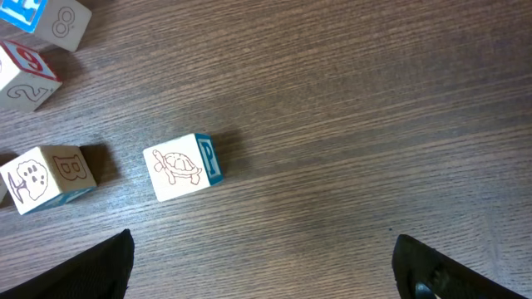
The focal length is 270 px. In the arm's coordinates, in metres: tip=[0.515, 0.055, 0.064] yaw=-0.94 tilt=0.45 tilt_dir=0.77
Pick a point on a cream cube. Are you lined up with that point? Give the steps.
Cream cube: at (46, 175)
Where the gripper would land: (271, 207)
Error right in the picture ≈ -0.125 m
Error up in the picture ≈ 0.020 m
Picture right, in the arm's axes = (cos(yaw), sin(yaw)) = (cos(-0.94), sin(-0.94)) = (0.590, -0.808)
Picture up, in the arm's axes = (-sin(yaw), cos(yaw)) = (0.808, 0.590)
Move = error right × picture right + error up × picture up = -0.125 × (0.590, -0.808) + 0.020 × (0.808, 0.590) = (-0.058, 0.113) m
New position = tip + move = (0.515, 0.055) + (-0.058, 0.113) = (0.457, 0.168) m
Length of the move = √((-0.058)² + 0.113²) = 0.127 m
Lined up (within 0.02 m)? 0.127 ≥ 0.02, so no
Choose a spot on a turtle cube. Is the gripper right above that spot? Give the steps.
Turtle cube: at (181, 159)
Where the gripper would land: (271, 207)
Error right in the picture ≈ -0.046 m
Error up in the picture ≈ 0.030 m
Picture right, in the arm's axes = (cos(yaw), sin(yaw)) = (cos(-0.94), sin(-0.94)) = (0.590, -0.808)
Picture up, in the arm's axes = (-sin(yaw), cos(yaw)) = (0.808, 0.590)
Move = error right × picture right + error up × picture up = -0.046 × (0.590, -0.808) + 0.030 × (0.808, 0.590) = (-0.003, 0.055) m
New position = tip + move = (0.515, 0.055) + (-0.003, 0.055) = (0.512, 0.110) m
Length of the move = √((-0.003)² + 0.055²) = 0.055 m
Lined up (within 0.02 m)? 0.055 ≥ 0.02, so no
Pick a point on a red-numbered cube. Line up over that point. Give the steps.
Red-numbered cube: at (30, 82)
Where the gripper would land: (271, 207)
Error right in the picture ≈ -0.147 m
Error up in the picture ≈ 0.075 m
Picture right, in the arm's axes = (cos(yaw), sin(yaw)) = (cos(-0.94), sin(-0.94)) = (0.590, -0.808)
Picture up, in the arm's axes = (-sin(yaw), cos(yaw)) = (0.808, 0.590)
Move = error right × picture right + error up × picture up = -0.147 × (0.590, -0.808) + 0.075 × (0.808, 0.590) = (-0.026, 0.163) m
New position = tip + move = (0.515, 0.055) + (-0.026, 0.163) = (0.489, 0.218) m
Length of the move = √((-0.026)² + 0.163²) = 0.165 m
Already lined up (within 0.02 m)? 0.165 ≥ 0.02, so no
